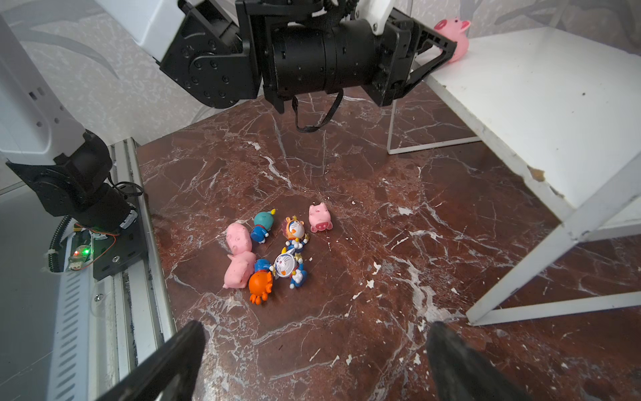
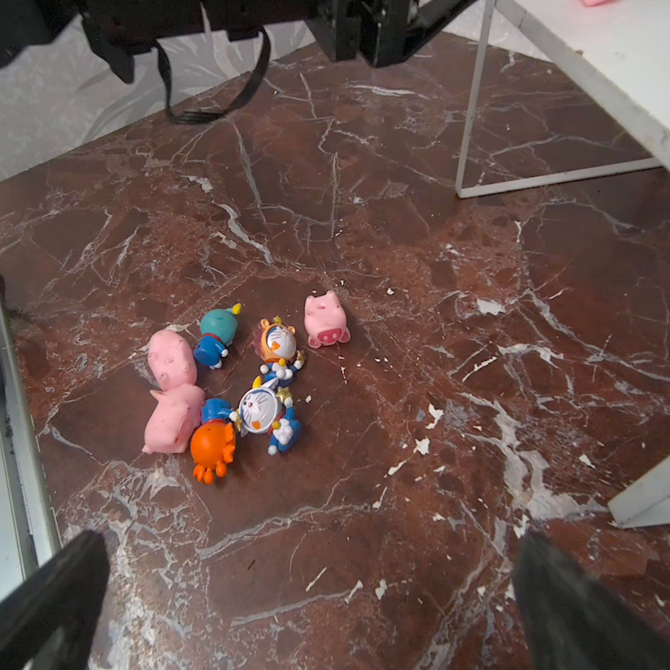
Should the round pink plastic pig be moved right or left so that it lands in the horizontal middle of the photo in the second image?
right
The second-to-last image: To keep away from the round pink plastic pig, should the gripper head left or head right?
left
